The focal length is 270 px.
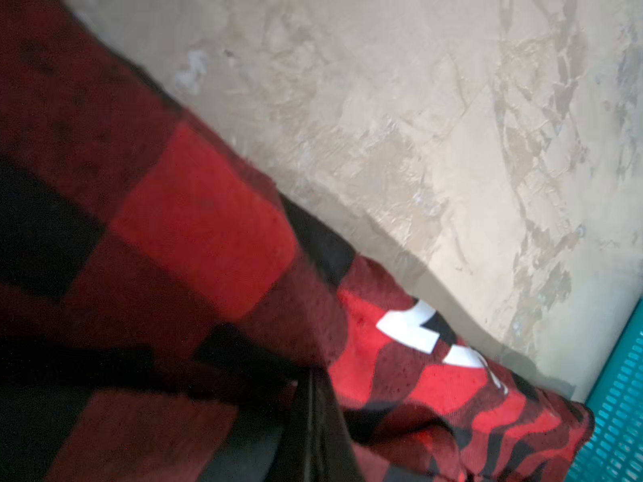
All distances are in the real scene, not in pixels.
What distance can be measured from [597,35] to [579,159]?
78 mm

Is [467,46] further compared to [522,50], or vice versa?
[522,50]

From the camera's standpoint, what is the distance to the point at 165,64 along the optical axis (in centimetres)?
7.7

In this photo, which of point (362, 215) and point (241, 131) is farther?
point (362, 215)

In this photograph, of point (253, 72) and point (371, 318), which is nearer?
point (253, 72)

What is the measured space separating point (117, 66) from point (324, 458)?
4.17 inches

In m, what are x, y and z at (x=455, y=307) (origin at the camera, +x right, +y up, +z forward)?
(0.088, -0.041, 0.180)

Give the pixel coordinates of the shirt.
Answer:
[202,225]

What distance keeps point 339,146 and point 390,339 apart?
88mm

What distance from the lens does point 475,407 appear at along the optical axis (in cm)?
18.7

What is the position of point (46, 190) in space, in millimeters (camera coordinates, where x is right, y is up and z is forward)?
(-65, 11, 61)

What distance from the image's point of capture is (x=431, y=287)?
6.41 inches

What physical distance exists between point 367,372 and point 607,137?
0.277m

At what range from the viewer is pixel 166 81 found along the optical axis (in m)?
0.078

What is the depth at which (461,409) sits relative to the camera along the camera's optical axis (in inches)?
7.07

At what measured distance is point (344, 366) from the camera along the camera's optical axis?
0.116m

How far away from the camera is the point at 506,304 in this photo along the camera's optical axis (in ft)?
0.700

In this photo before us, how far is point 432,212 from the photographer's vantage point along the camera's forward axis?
147 mm
